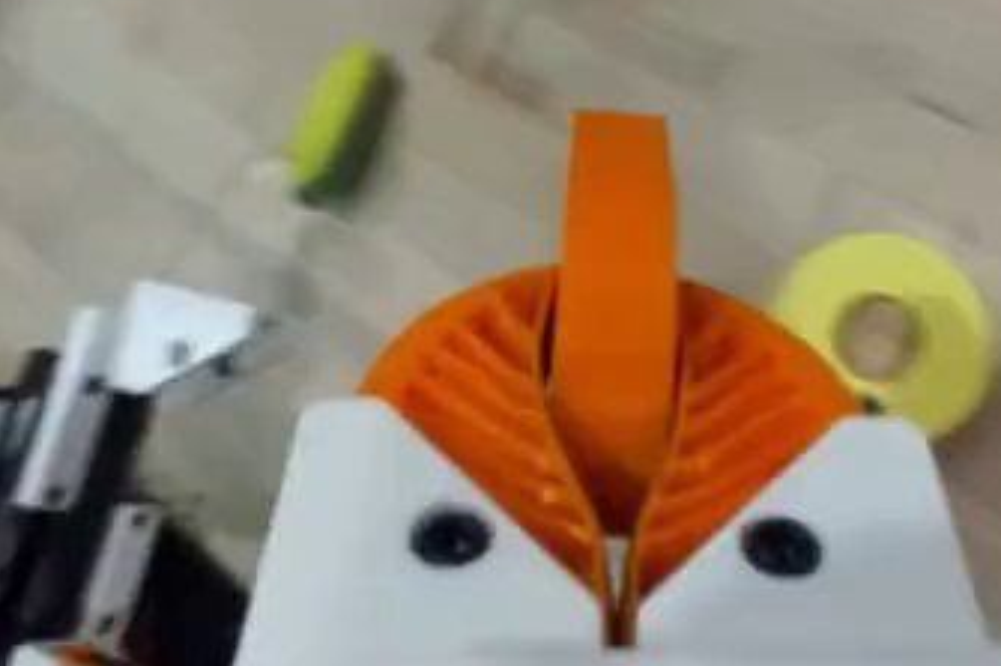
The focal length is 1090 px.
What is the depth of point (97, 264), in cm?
64.5
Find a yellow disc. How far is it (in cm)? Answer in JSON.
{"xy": [862, 270], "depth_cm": 46.5}
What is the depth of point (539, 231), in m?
0.542
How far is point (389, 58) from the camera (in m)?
0.596
